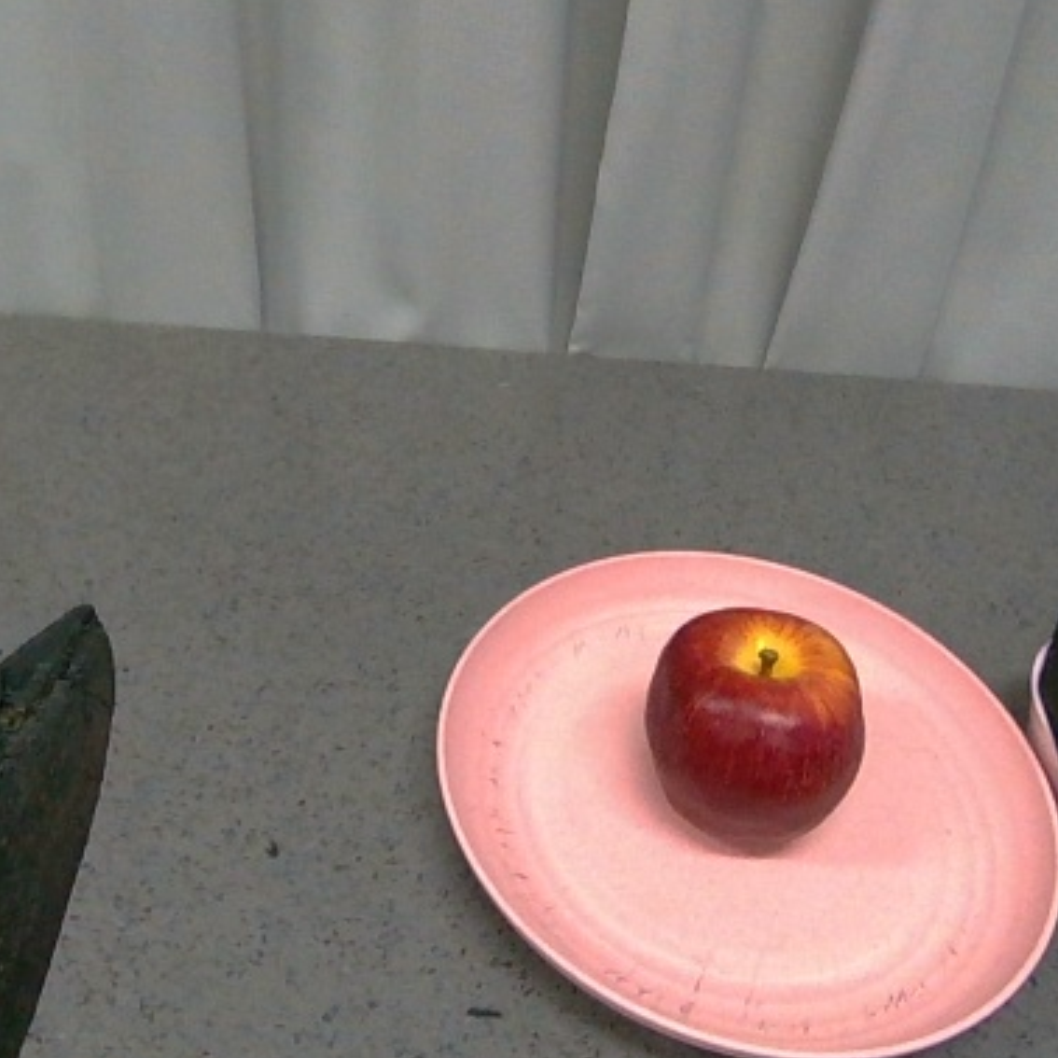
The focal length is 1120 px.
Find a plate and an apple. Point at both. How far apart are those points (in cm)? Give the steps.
Plate: at (877, 939), depth ≈ 38.3 cm
Apple: at (754, 701), depth ≈ 37.8 cm
Difference across the image ≈ 9.5 cm
Depth difference = 38.3 − 37.8 = 0.5 cm
Total distance = √(difference across the image² + depth difference²) = √(9.5² + 0.5²) = 9.5 cm
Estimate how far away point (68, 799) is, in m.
0.089
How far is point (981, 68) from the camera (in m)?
0.607
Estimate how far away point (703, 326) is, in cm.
71.9
